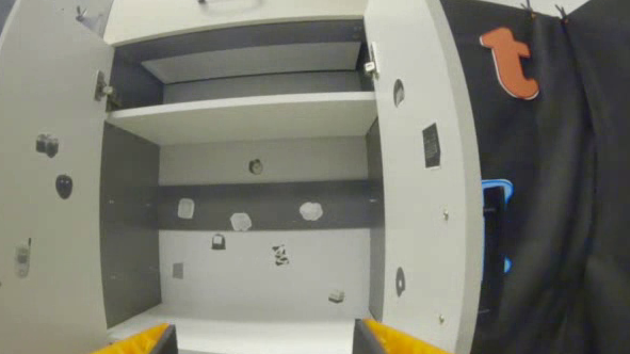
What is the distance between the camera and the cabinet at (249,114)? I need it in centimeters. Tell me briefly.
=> 57.2cm.
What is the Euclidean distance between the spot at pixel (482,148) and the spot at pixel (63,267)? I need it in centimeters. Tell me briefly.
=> roughly 99.6cm
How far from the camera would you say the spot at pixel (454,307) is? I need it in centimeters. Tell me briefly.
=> Roughly 24.0cm from the viewpoint.
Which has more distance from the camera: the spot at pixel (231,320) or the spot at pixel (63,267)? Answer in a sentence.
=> The spot at pixel (231,320) is the farther one.
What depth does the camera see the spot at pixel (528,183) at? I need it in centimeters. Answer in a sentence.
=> It's roughly 87.2cm from the lens.
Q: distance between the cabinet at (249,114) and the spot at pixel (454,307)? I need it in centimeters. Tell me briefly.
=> Looks like 46.7cm.
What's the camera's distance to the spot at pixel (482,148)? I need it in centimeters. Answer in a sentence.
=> It's roughly 87.9cm from the lens.
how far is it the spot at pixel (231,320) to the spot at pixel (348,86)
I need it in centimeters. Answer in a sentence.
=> I'd say 67.3cm.
